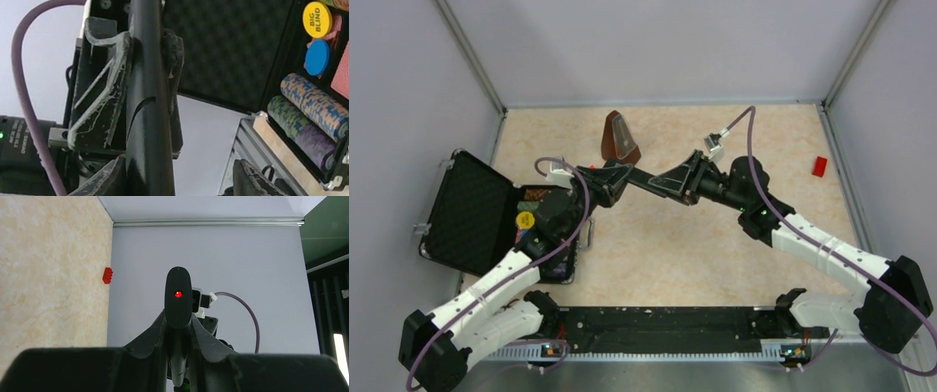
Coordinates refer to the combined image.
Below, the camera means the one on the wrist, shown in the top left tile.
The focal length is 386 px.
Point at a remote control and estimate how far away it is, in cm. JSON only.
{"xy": [149, 146], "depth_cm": 13.1}
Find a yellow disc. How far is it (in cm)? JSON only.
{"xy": [317, 19], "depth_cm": 53.0}
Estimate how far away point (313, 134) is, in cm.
49.4
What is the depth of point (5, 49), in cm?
66.7
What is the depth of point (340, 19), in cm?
50.3
